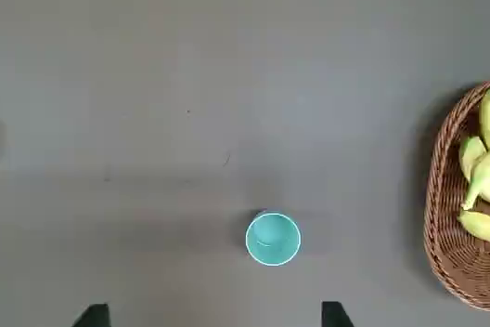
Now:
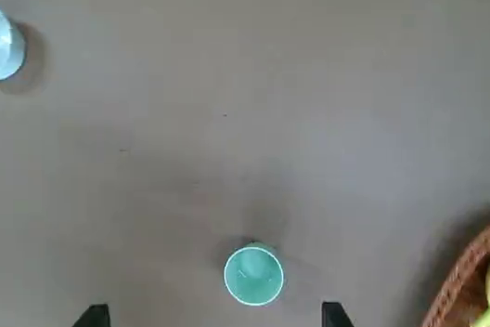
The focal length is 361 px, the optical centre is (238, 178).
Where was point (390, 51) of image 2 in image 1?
[310, 0]
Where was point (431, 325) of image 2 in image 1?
[431, 217]
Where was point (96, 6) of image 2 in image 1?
[24, 57]
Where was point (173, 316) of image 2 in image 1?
[215, 306]
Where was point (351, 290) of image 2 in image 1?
[356, 217]
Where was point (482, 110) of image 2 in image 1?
[404, 22]
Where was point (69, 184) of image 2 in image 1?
[70, 232]
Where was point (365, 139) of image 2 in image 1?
[318, 85]
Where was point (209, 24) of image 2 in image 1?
[139, 35]
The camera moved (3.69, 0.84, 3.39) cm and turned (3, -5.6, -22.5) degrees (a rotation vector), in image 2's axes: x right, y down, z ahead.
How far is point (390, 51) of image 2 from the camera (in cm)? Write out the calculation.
In image 1: (310, 0)
Lens distortion: small
Without the rotation = (310, 0) rotated by (-3, 5.6, 22.5) degrees = (405, 65)
Parallax in x = 405 − 390 = 15 px
Pixels from centre = 405 − 238 = 167 px
Depth = (focal length × move right − pixels from centre × move ahead) / parallax = (361 × 3.69 − 167 × 3.39) / 15 = (1332.09 − 566.13) / 15 = 765.96 / 15 = 51.1 cm
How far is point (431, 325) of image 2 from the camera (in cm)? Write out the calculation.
In image 1: (431, 217)
Lens distortion: small
Without the rotation = (431, 217) rotated by (-3, 5.6, 22.5) degrees = (445, 322)
Parallax in x = 445 − 431 = 14 px
Pixels from centre = 445 − 238 = 207 px
Depth = (focal length × move right − pixels from centre × move ahead) / parallax = (361 × 3.69 − 207 × 3.39) / 14 = (1332.09 − 701.73) / 14 = 630.36 / 14 = 45.0 cm
